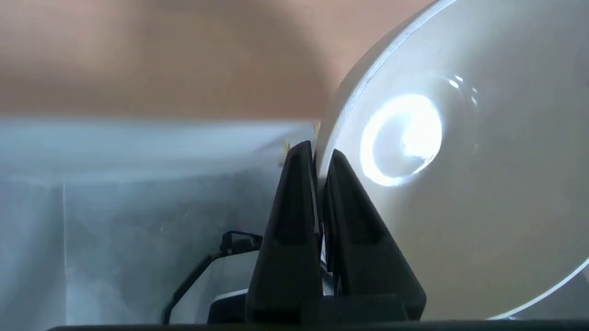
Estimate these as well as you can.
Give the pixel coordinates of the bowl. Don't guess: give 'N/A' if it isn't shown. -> (460, 157)
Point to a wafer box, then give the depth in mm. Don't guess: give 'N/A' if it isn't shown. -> N/A
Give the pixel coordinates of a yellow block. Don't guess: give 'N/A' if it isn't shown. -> N/A
